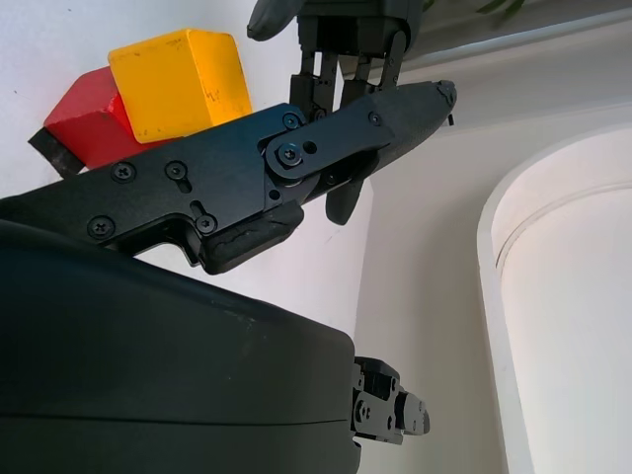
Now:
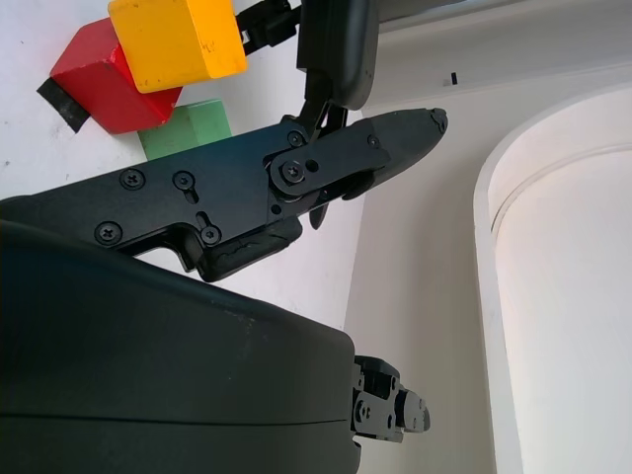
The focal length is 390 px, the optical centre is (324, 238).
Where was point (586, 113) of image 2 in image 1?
[585, 150]
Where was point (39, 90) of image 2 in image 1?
[30, 140]
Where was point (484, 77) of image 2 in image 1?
[480, 116]
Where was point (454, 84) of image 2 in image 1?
[451, 123]
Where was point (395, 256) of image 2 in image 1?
[399, 296]
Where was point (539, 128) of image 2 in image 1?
[540, 166]
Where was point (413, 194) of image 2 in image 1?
[415, 232]
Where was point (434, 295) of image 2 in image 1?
[442, 338]
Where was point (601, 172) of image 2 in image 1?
[605, 209]
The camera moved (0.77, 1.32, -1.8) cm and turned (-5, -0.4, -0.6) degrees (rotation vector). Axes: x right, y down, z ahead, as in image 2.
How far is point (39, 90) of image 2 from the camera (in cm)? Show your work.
In image 1: (30, 140)
Lens distortion: small
Without the rotation = (30, 140) rotated by (5, 0.4, 0.6) degrees = (28, 100)
Shift in x = 28 - 39 = -11 px
Pixels from centre = 28 - 324 = -296 px
Depth = (focal length × move right - pixels from centre × move ahead) / shift = (390 × 0.77 - (-296) × (-1.8)) / (-11) = (300.3 - 532.8) / (-11) = -232.5 / (-11) = 21.1 cm
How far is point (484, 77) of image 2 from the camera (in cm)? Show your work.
In image 1: (480, 116)
Lens distortion: small
Without the rotation = (480, 116) rotated by (5, 0.4, 0.6) degrees = (490, 79)
Shift in x = 490 - 484 = 6 px, too small to triangulate
Depth by eye ≈ 106.0 cm
